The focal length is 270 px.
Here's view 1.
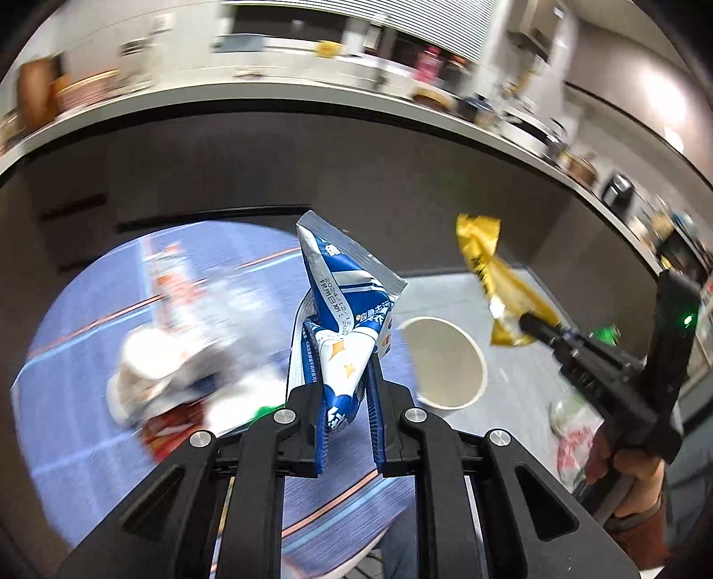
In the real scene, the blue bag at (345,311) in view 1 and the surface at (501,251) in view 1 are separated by 163cm, point to point.
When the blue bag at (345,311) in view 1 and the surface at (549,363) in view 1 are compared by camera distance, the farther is the surface at (549,363) in view 1.
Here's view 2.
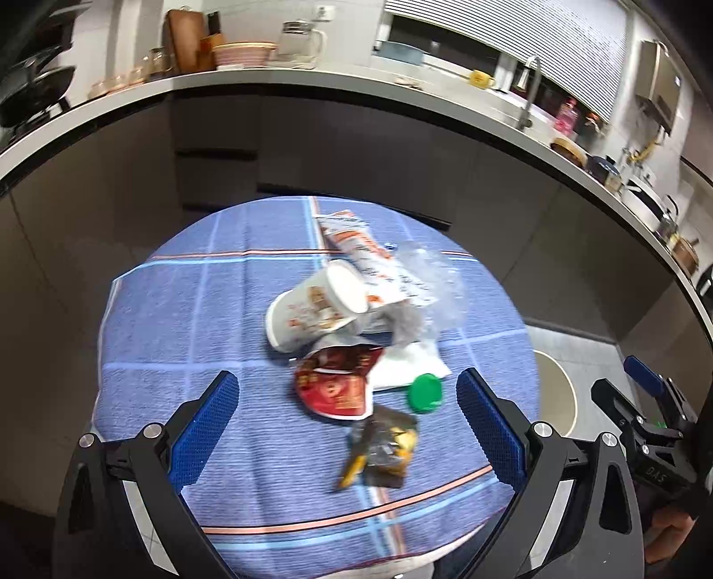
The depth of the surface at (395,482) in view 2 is 19cm.
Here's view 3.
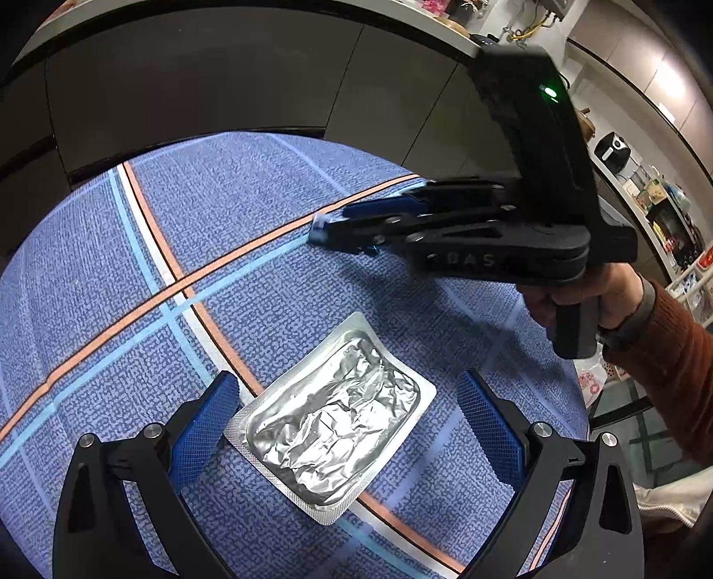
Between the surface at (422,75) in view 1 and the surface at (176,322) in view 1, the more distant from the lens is the surface at (422,75) in view 1.
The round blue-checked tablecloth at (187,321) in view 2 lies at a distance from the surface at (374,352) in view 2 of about 20cm.
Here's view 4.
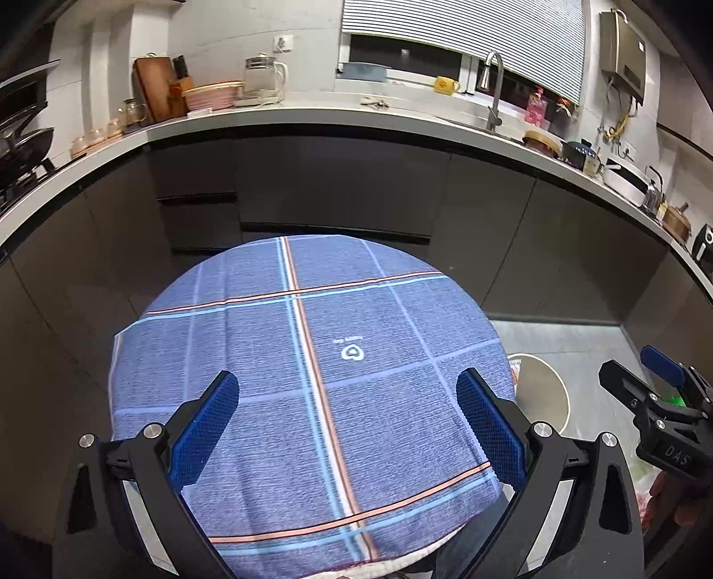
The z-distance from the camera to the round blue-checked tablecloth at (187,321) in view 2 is 26cm.
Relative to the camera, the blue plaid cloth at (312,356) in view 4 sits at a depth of 33cm.
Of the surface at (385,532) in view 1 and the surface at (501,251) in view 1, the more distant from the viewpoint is the surface at (501,251) in view 1.
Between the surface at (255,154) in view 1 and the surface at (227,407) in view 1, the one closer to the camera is the surface at (227,407) in view 1.
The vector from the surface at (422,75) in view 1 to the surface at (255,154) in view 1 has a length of 113cm.
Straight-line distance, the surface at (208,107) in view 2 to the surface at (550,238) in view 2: 128cm.
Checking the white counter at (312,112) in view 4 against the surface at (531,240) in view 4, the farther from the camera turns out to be the surface at (531,240) in view 4.
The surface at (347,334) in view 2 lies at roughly 23cm from the camera.
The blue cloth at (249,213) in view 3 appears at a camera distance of 17cm.
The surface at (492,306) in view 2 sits 36cm from the camera.
